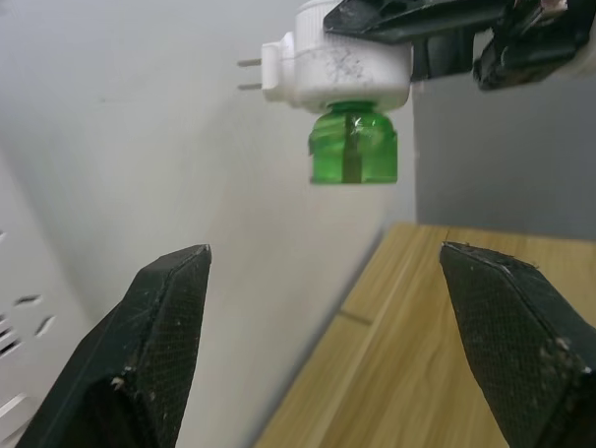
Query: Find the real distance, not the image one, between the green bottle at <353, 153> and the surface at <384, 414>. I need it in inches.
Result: About 12.3 in.
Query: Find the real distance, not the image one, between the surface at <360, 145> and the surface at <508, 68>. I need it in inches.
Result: About 2.4 in.
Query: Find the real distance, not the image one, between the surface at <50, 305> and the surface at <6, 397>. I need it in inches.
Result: About 1.5 in.
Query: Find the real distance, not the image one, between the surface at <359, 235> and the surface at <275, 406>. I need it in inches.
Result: About 9.7 in.
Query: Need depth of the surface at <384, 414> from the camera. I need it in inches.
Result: About 14.8 in.
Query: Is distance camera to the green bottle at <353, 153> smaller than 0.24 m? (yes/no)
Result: Yes.
